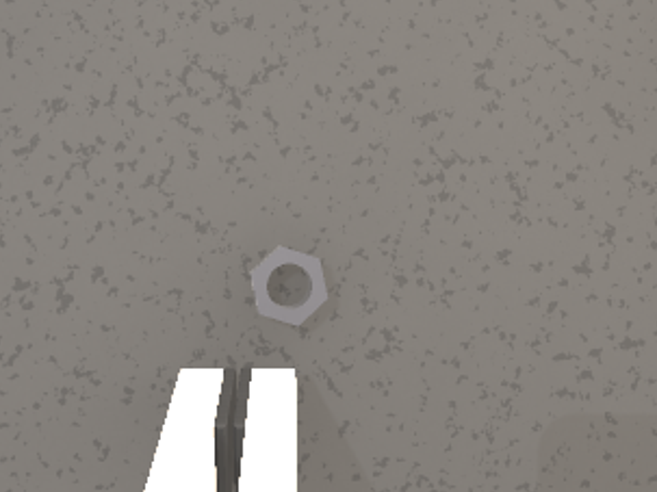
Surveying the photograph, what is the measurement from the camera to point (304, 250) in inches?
6.22

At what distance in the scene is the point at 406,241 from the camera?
0.161 m

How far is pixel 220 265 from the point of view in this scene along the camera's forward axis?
15.6 centimetres

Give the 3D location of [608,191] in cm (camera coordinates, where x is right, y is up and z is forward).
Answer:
(5.6, 1.1, 16.6)

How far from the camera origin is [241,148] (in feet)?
0.513

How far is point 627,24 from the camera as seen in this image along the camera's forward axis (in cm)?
16.7

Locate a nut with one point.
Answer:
[311, 295]

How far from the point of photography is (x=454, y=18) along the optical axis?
16.2cm

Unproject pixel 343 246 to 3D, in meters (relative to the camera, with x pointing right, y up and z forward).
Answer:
(0.003, 0.000, 0.159)

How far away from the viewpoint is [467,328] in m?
0.163

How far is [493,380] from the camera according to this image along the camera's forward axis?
0.163m
